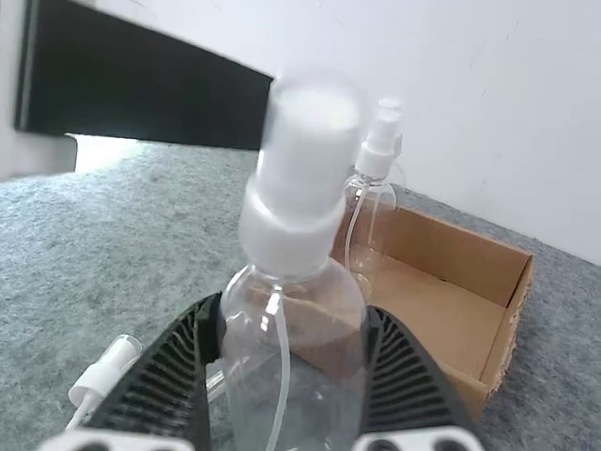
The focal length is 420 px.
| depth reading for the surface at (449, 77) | 48 cm |
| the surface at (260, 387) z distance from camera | 12 cm |
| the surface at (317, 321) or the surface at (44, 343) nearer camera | The surface at (317, 321) |
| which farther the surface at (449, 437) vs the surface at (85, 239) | The surface at (85, 239) |
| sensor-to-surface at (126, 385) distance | 9 cm |
